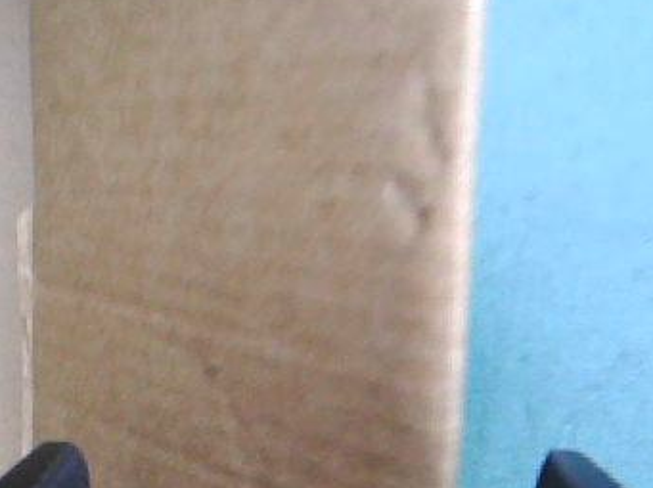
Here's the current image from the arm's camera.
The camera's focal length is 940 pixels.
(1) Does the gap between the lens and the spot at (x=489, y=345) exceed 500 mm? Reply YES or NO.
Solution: NO
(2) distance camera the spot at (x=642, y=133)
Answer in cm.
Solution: around 21.7 cm
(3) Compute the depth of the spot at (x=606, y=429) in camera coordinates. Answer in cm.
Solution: around 22.2 cm
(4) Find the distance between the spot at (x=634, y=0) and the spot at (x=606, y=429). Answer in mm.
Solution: around 98 mm
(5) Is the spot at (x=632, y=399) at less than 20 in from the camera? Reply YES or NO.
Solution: YES
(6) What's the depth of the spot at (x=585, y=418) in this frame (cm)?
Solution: around 22.2 cm
